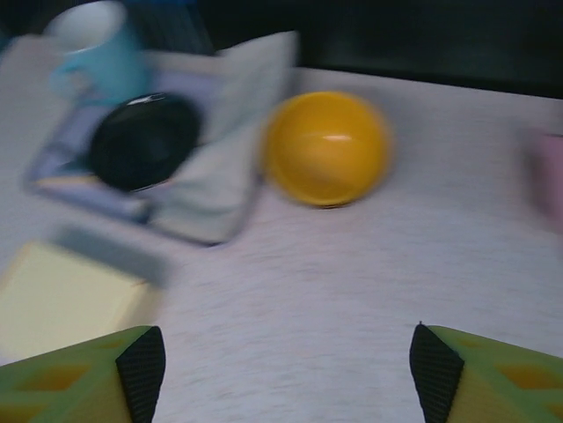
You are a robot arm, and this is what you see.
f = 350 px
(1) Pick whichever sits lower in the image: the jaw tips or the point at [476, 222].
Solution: the jaw tips
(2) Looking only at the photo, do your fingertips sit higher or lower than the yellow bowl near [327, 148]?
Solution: lower
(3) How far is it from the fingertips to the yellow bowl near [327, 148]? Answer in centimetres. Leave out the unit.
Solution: 26.8
